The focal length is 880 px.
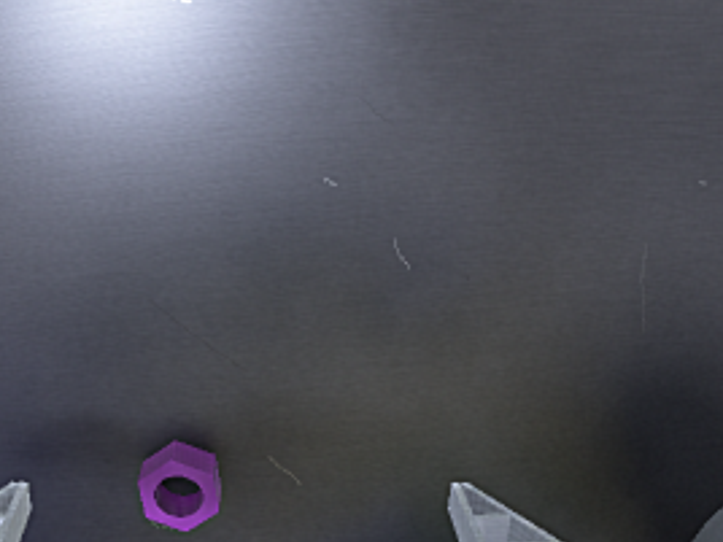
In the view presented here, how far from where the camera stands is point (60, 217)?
0.647 ft

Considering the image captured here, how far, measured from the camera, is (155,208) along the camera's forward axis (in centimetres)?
19.9

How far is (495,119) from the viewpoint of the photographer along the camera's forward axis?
0.654 feet

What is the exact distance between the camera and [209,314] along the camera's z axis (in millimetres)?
208

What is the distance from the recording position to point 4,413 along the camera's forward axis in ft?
0.696

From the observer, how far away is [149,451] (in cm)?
21.9

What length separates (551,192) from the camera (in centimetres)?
20.6

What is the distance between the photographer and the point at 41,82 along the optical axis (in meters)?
0.187

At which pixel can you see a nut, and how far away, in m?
(174,502), 0.220 m
